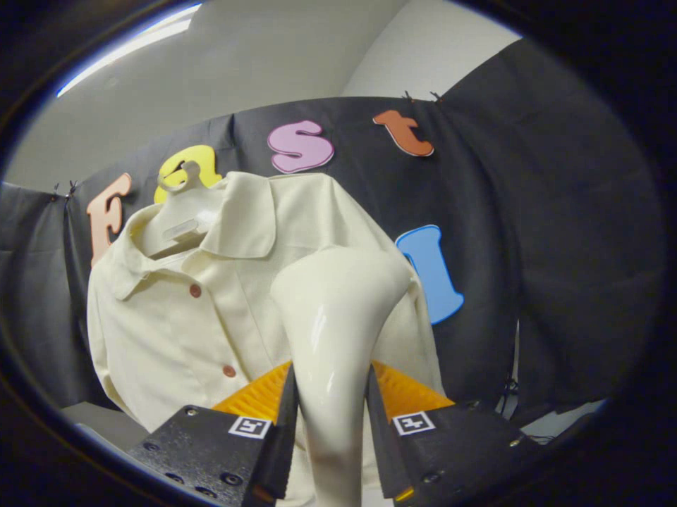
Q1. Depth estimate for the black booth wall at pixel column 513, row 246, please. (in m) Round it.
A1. approx. 0.62 meters

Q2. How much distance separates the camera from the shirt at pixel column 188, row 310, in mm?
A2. approx. 161 millimeters

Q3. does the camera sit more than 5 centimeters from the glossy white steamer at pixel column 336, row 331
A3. yes

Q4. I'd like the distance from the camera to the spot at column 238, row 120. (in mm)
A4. approx. 595 millimeters

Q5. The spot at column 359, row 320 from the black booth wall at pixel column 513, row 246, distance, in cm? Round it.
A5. approx. 77 centimeters

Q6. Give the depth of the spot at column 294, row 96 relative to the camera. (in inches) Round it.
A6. approx. 67 inches

